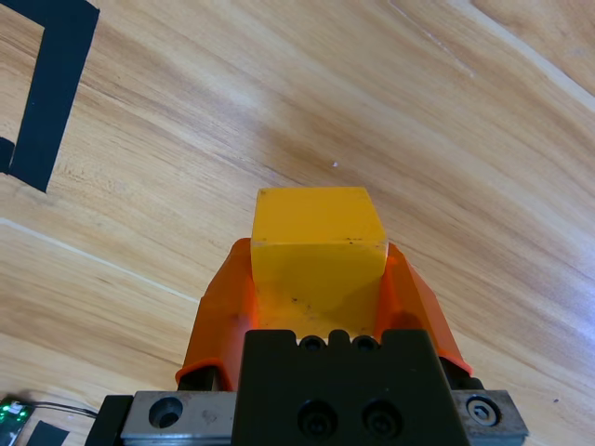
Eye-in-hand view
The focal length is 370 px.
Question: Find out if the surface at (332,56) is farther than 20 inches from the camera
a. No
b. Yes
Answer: a

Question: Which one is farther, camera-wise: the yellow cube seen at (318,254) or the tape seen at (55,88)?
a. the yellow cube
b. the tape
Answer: b

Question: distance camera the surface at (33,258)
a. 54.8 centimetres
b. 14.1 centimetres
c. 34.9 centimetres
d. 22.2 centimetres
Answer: d

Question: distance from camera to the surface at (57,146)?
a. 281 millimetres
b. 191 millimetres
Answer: b

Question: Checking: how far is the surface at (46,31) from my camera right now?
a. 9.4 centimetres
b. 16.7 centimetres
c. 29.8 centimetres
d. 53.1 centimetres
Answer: b

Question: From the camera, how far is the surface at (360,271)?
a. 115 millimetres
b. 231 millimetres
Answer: a

